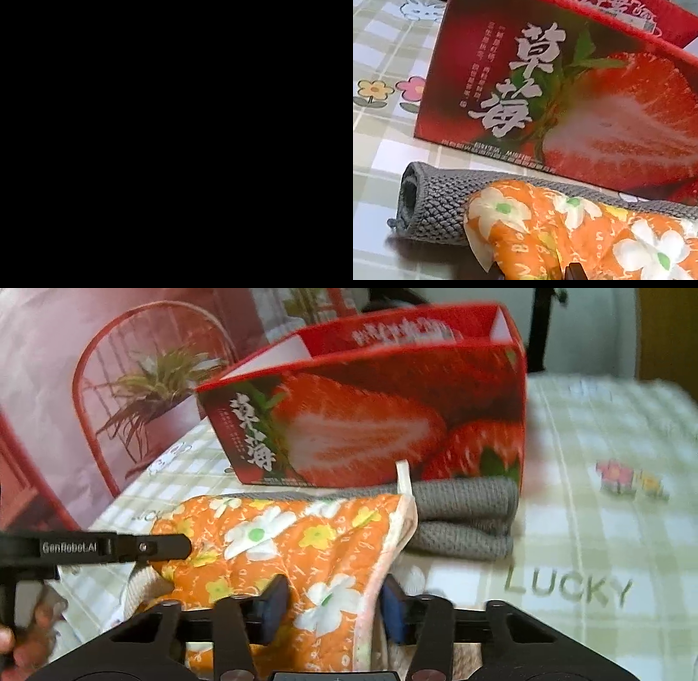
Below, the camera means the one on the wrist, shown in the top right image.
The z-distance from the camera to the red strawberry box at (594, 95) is 26.4 centimeters.
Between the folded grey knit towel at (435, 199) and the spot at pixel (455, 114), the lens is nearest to the folded grey knit towel at (435, 199).
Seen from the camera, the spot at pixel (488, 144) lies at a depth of 28.7 centimeters.
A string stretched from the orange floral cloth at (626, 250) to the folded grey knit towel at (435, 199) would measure 9.7 centimeters.
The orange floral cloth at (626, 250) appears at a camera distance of 18.6 centimeters.
